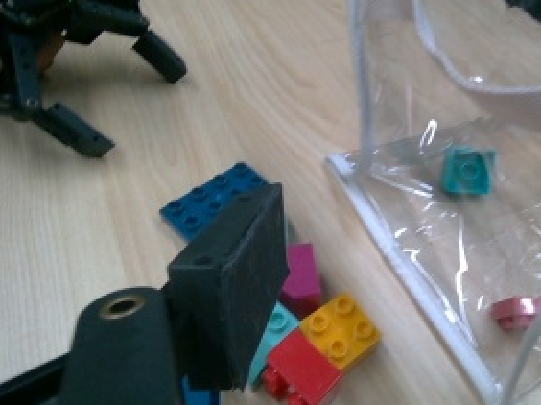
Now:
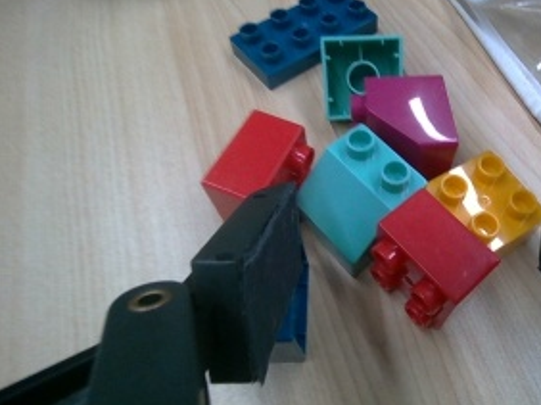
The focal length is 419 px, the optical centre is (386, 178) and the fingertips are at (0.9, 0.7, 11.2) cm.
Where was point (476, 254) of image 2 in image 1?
[329, 371]
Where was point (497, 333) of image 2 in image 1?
out of view
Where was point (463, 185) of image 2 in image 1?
[324, 320]
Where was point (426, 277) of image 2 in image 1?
[296, 391]
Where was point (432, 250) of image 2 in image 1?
[300, 371]
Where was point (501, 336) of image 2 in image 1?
out of view
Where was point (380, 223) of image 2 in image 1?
[267, 356]
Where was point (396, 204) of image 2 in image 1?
[277, 342]
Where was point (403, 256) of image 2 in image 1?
[281, 378]
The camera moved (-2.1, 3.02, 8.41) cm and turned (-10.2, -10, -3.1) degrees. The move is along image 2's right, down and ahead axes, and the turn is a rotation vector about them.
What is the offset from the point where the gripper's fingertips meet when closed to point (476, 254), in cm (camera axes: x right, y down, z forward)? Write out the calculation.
In image 1: (329, 371)
Lens distortion: small
With the camera's turn undone = (329, 371) rotated by (10.2, 10, 3.1) degrees = (396, 284)
Disparity in x = 396 − 476 = -80 px
Pixels from centre = 396 − 386 = 10 px
Depth = (focal length × move right − pixels from centre × move ahead) / disparity = (419 × (-2.1) − 10 × 8.41) / (-80) = (-879.9 − 84.1) / (-80) = -964 / (-80) = 12.1 cm
Right of the camera = (x − centre x) × depth / focal length = (476 − 386) × 12.1 / 419 = 2.6 cm
Down from the camera = (y − centre y) × depth / focal length = (254 − 178) × 12.1 / 419 = 2.2 cm
Offset = (right, down, depth) − fingertips = (2.6, 2.2, 12.1) − (0.9, 0.7, 11.2) = (1.7, 1.5, 0.9) cm
Between the fingers? maybe
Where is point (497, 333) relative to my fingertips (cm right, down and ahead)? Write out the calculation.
In image 1: out of view, so can't triangulate
Estimated depth ≈ 13.6 cm
Right of the camera = (x − centre x) × depth / focal length = (497 − 386) × 13.6 / 419 = 3.6 cm
Down from the camera = (y − centre y) × depth / focal length = (333 − 178) × 13.6 / 419 = 5.0 cm
Offset = (right, down, depth) − fingertips = (3.6, 5.0, 13.6) − (0.9, 0.7, 11.2) = (2.7, 4.3, 2.4) cm
Between the fingers? no
